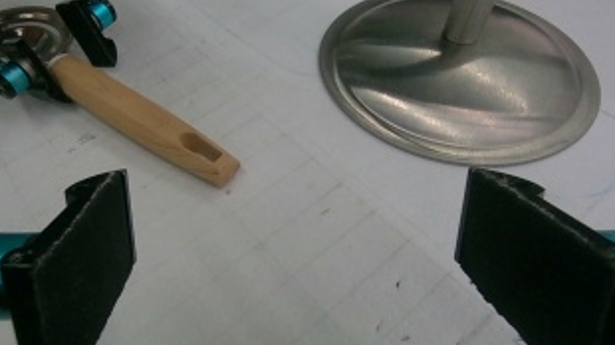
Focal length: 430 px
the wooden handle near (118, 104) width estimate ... 1.9 centimeters
